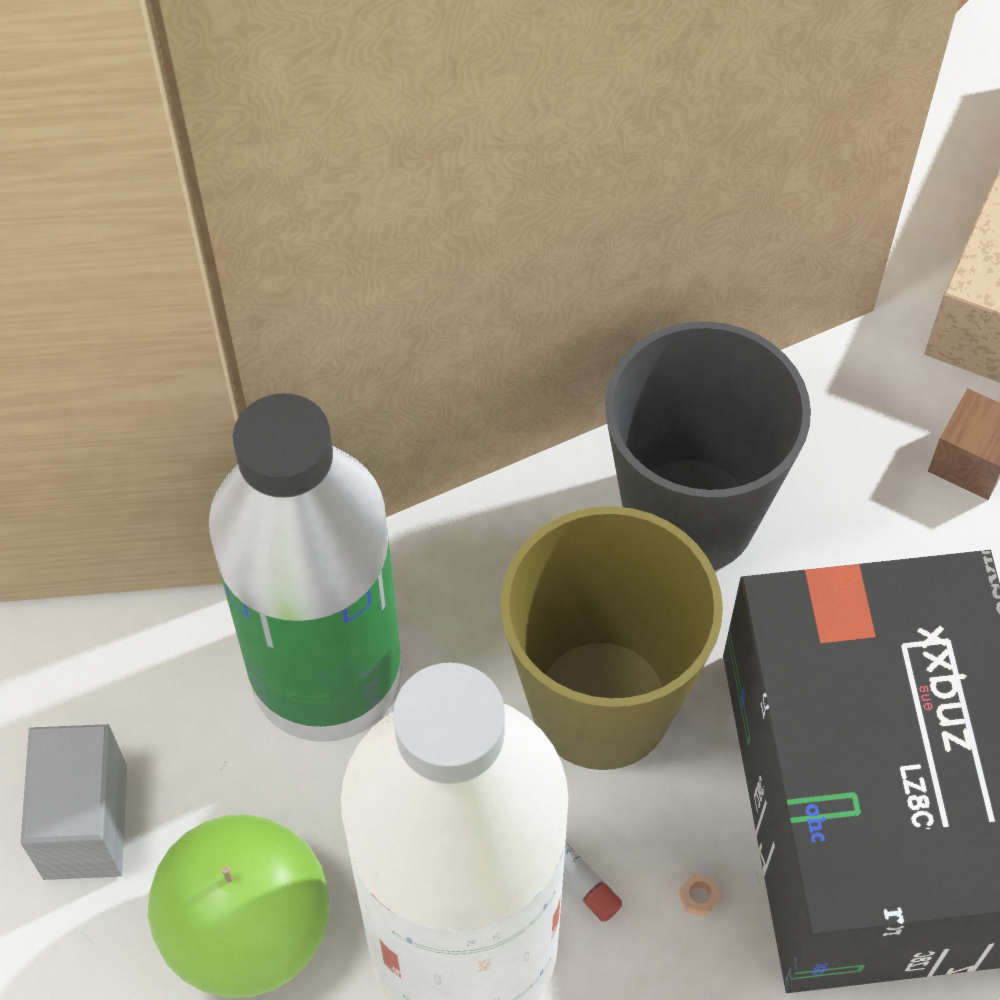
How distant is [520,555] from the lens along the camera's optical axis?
714 mm

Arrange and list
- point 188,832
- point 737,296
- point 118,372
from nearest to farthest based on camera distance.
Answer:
point 118,372 < point 188,832 < point 737,296

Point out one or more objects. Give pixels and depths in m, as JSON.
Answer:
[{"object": "box", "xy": [874, 764], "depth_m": 0.695}, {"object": "bottle", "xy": [307, 573], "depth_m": 0.661}]

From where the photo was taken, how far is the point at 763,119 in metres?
0.707

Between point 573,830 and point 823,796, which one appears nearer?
point 823,796

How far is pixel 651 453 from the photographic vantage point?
2.678ft

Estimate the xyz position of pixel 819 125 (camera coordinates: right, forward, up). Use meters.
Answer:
(0.113, 0.727, 0.132)

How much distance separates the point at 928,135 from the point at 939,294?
0.279ft

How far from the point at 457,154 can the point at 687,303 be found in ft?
0.563

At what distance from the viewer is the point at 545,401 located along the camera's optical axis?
2.631 ft

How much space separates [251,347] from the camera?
68.0cm

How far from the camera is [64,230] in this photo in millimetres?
598

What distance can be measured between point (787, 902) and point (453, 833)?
176 millimetres

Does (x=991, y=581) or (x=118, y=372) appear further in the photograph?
(x=991, y=581)

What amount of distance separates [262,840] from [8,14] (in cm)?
30.3

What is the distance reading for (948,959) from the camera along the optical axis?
2.339 feet

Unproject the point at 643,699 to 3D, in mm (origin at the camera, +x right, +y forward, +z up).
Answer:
(48, 688, -67)

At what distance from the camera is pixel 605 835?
0.757 meters
